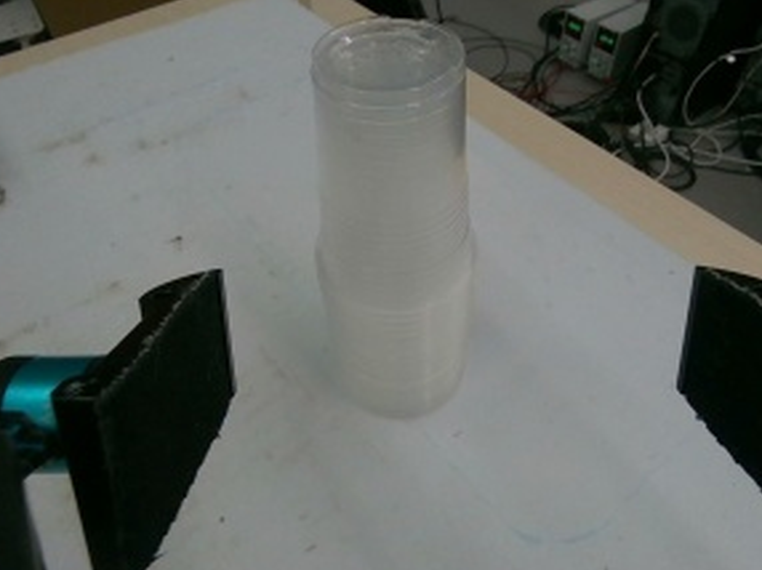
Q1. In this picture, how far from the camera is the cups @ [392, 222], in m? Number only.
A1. 0.20

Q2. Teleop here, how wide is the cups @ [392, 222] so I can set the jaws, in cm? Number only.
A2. 5

